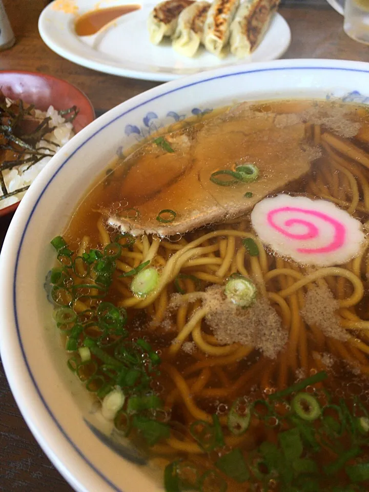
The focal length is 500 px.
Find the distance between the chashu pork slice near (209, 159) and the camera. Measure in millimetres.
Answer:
Roughly 224 millimetres.
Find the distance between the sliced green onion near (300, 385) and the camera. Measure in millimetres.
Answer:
Roughly 165 millimetres.
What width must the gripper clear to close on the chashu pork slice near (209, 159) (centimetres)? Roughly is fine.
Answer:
Roughly 4 centimetres.
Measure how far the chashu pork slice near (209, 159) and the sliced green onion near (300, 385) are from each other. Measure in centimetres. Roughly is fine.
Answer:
Roughly 11 centimetres.
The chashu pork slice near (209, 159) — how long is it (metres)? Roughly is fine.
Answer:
Roughly 0.09 metres.
